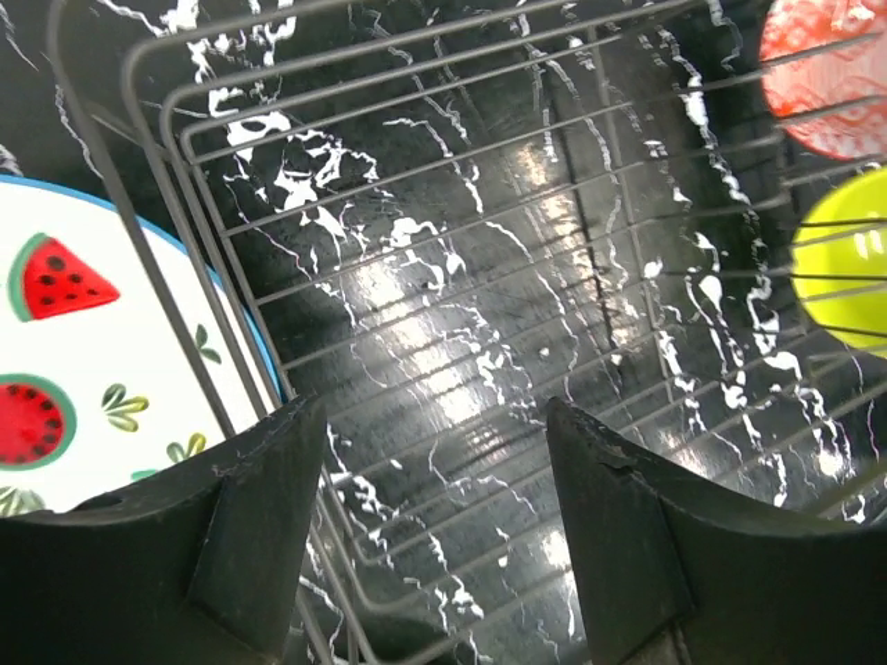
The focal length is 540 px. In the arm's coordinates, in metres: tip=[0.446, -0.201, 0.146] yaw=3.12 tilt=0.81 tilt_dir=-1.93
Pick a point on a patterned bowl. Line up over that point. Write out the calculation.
Patterned bowl: pixel (848, 72)
Where the gripper would land: (357, 349)
Gap right in the picture ≈ 0.252 m
Gap up in the picture ≈ 0.145 m
Picture right, in the arm's axes = (cos(yaw), sin(yaw)) = (cos(3.12), sin(3.12)) = (-1.000, 0.022)
Picture up, in the arm's axes = (-sin(yaw), cos(yaw)) = (-0.022, -1.000)
Move = gap right × picture right + gap up × picture up = 0.252 × (-1.000, 0.022) + 0.145 × (-0.022, -1.000) = (-0.255, -0.139) m
New position = tip + move = (0.446, -0.201) + (-0.255, -0.139) = (0.191, -0.340) m
Distance to move = √((-0.255)² + (-0.139)²) = 0.290 m
Lined up already (within 0.02 m)? 0.290 ≥ 0.02, so no
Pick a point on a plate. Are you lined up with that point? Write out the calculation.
Plate: pixel (103, 402)
Where the gripper would land: (357, 349)
Gap right in the picture ≈ -0.110 m
Gap up in the picture ≈ -0.018 m
Picture right, in the arm's axes = (cos(yaw), sin(yaw)) = (cos(3.12), sin(3.12)) = (-1.000, 0.022)
Picture up, in the arm's axes = (-sin(yaw), cos(yaw)) = (-0.022, -1.000)
Move = gap right × picture right + gap up × picture up = -0.110 × (-1.000, 0.022) + (-0.018) × (-0.022, -1.000) = (0.110, 0.016) m
New position = tip + move = (0.446, -0.201) + (0.110, 0.016) = (0.556, -0.185) m
Distance to move = √(0.110² + 0.016²) = 0.111 m
Lined up (within 0.02 m)? 0.111 ≥ 0.02, so no
